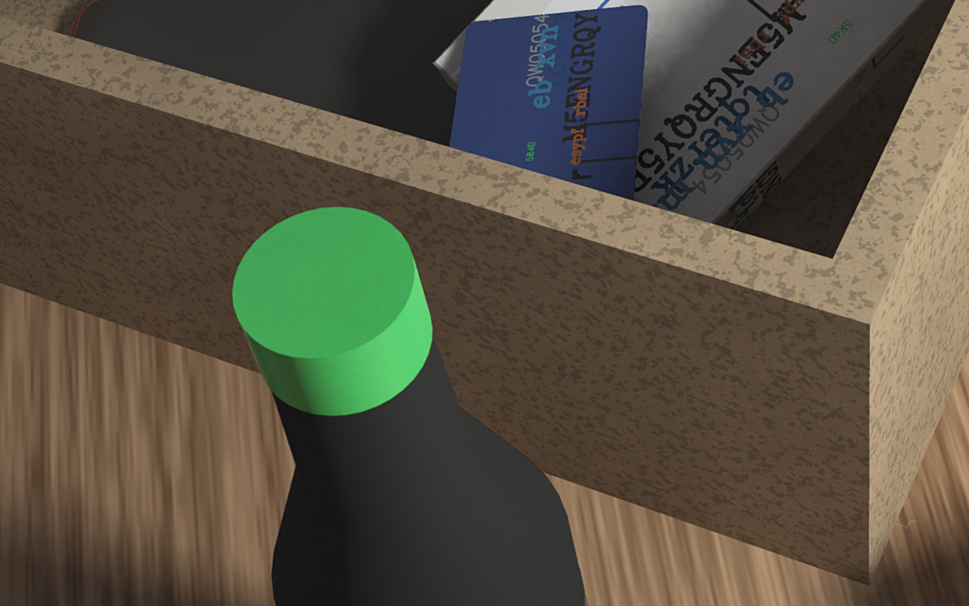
> What distance separates the card seen at (556, 95) from the camera?
59.7 centimetres
> As seen in the photo, which lies farther from the camera: pixel (275, 120) or pixel (396, 333)?
pixel (275, 120)
> How far away from the viewer does pixel (440, 138) sit?
64.6 centimetres
> Give me the depth of pixel (468, 403).
57.3 centimetres
> What distance is pixel (204, 585) from the camera at?
58.1 centimetres
> Give me the depth of pixel (213, 501).
59.6 centimetres
> How far does pixel (204, 585) sit from the card seen at (556, 95)?
16.7 centimetres
> Can you tell how far pixel (875, 569) is from the camera?
55.3 centimetres
